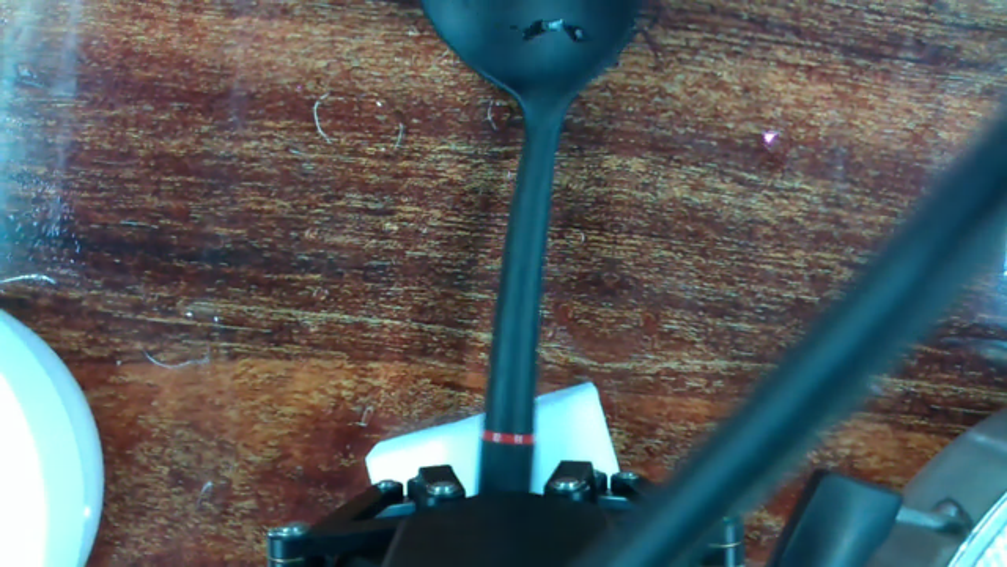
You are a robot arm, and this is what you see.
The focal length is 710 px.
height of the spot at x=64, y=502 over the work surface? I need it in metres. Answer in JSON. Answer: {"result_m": 0.071}
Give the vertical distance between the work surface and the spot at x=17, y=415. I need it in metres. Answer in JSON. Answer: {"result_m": 0.086}
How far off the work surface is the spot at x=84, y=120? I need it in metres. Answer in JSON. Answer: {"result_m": 0.000}
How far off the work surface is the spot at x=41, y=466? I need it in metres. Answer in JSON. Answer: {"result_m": 0.083}
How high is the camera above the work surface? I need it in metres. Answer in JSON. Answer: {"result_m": 0.322}
